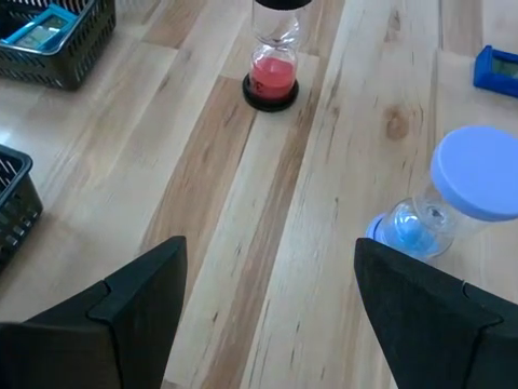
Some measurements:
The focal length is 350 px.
What side-to-side motion aligns the claw with the purple-topped sand timer at (485, 188)?
9.0cm right, approximately.
Depth of the purple-topped sand timer at (485, 188) from the viewer?
Around 14.1cm.
The purple-topped sand timer at (485, 188) - up or down from the gripper axis in the wrist image?
Up.
